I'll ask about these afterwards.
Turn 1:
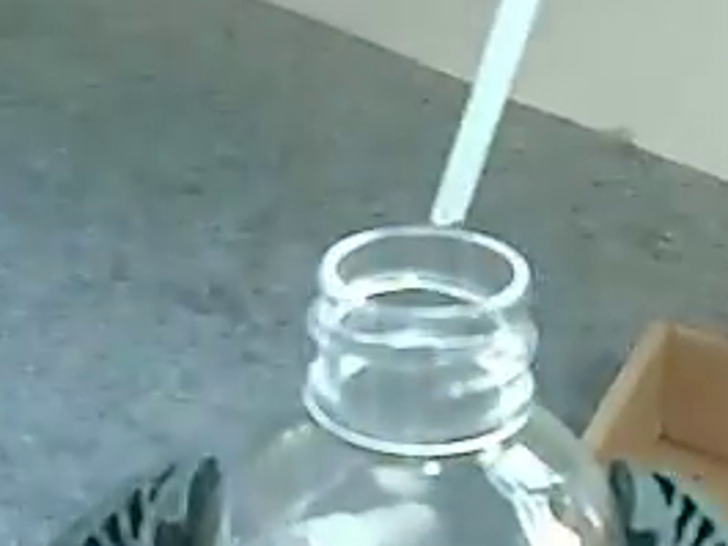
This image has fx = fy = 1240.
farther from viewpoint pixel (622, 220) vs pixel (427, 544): Pixel (622, 220).
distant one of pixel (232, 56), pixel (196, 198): Pixel (232, 56).
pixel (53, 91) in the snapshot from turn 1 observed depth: 52.9 cm.
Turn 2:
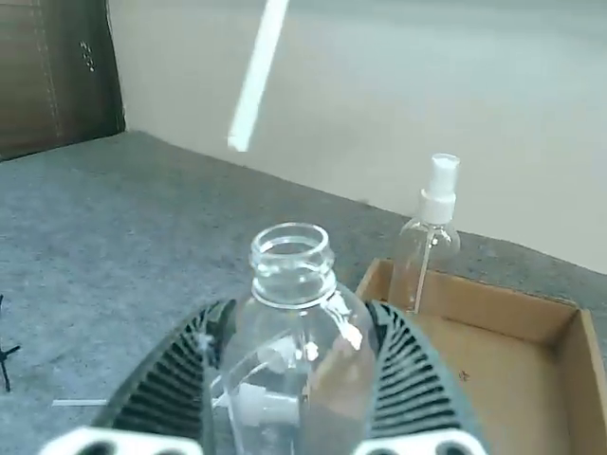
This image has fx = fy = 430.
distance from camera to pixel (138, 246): 41.9 cm.
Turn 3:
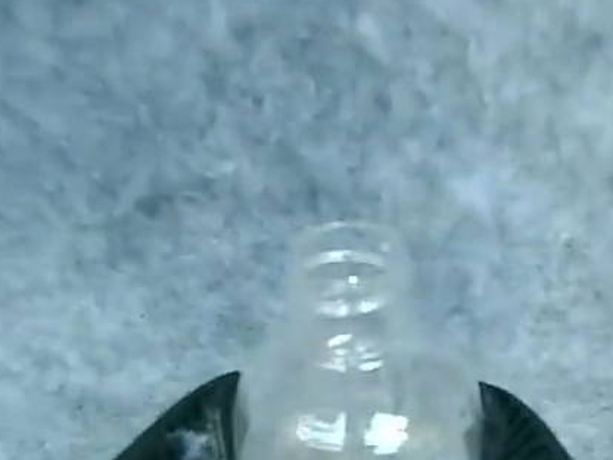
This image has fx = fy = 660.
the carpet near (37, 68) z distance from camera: 11.1 cm.
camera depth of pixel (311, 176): 11.1 cm.
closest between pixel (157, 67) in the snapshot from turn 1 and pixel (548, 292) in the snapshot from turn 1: Pixel (548, 292) in the snapshot from turn 1.
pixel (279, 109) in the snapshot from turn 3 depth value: 10.7 cm.
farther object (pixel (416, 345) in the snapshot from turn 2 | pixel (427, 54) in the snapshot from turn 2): Pixel (427, 54) in the snapshot from turn 2.
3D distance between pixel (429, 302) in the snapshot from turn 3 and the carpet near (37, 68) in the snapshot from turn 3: 7.5 cm.
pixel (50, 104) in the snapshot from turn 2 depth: 63.6 cm.
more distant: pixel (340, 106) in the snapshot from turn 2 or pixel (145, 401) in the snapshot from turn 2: Pixel (340, 106) in the snapshot from turn 2.
